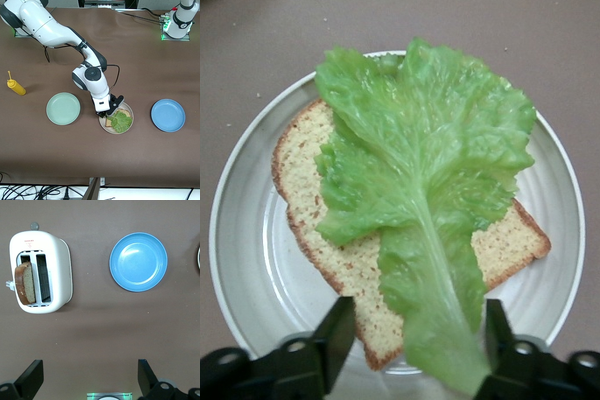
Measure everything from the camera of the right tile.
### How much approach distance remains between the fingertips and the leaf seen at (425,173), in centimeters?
1.0cm

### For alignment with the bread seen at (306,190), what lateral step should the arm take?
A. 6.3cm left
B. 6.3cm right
A

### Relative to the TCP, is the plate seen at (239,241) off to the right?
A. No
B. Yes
A

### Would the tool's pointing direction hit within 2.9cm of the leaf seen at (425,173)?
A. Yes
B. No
B

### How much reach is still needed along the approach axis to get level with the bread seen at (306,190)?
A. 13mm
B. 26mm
B

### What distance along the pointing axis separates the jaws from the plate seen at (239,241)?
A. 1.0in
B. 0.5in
A

